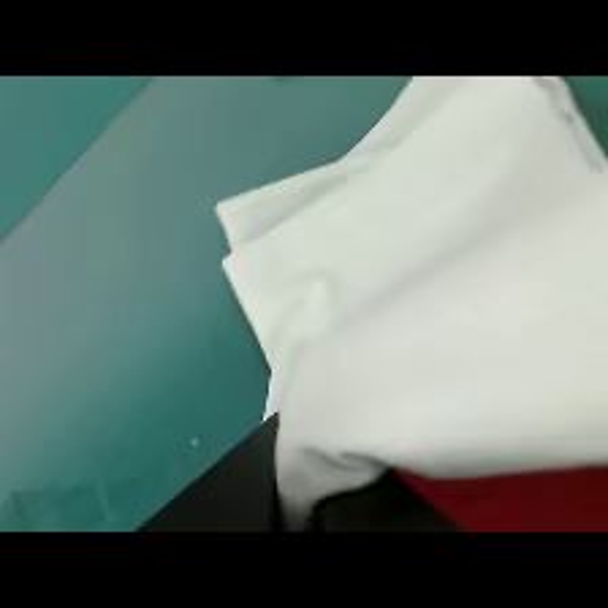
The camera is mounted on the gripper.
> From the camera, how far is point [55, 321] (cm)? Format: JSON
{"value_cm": 49.5}
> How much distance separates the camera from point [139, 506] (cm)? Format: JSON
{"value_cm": 43.0}
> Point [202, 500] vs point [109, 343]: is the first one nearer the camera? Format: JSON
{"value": true}
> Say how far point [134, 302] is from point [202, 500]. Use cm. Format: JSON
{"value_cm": 35.7}
